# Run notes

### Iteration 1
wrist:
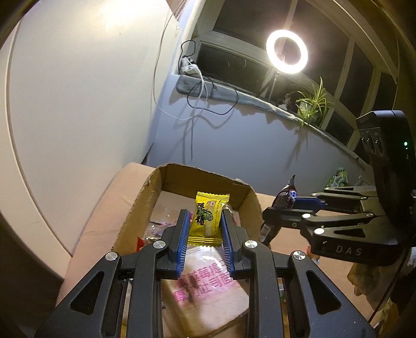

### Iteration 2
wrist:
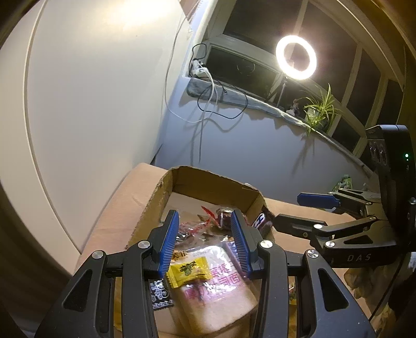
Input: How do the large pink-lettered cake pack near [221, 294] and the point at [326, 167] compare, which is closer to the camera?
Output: The large pink-lettered cake pack near [221, 294]
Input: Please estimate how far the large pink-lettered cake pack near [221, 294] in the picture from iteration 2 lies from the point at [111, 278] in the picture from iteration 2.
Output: 127 mm
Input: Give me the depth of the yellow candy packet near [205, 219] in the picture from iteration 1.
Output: 118 mm
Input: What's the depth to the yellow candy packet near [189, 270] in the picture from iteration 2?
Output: 145 mm
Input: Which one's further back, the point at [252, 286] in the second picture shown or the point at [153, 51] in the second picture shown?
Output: The point at [153, 51] in the second picture shown
